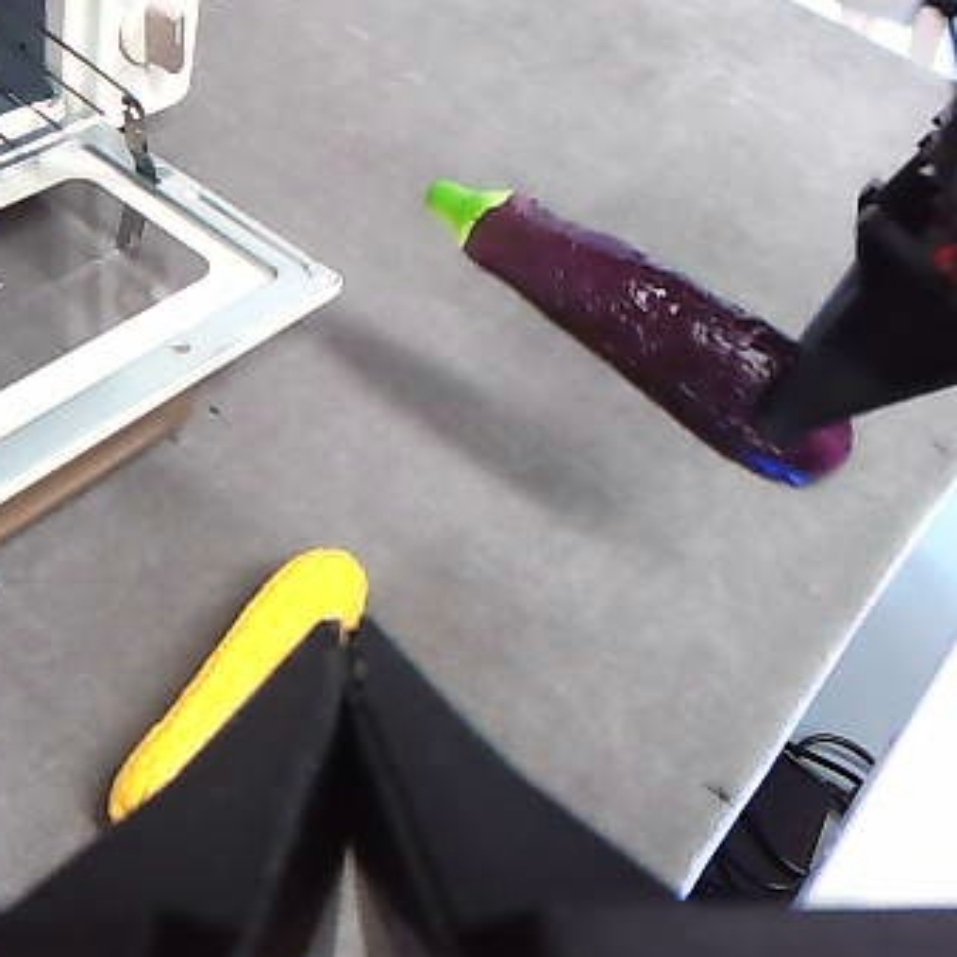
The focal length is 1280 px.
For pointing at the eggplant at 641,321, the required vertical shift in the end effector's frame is down.
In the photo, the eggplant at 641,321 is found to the right of the gripper.
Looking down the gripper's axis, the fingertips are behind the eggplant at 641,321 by 313 millimetres.
